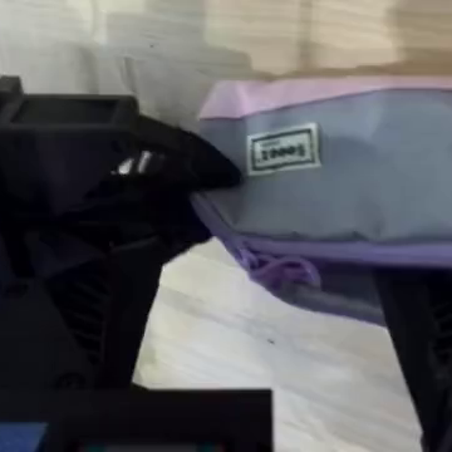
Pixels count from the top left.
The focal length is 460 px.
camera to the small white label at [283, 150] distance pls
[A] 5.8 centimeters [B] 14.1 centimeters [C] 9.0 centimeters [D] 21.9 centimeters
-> [D]
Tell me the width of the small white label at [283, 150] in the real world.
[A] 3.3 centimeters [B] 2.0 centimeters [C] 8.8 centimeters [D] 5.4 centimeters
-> [B]
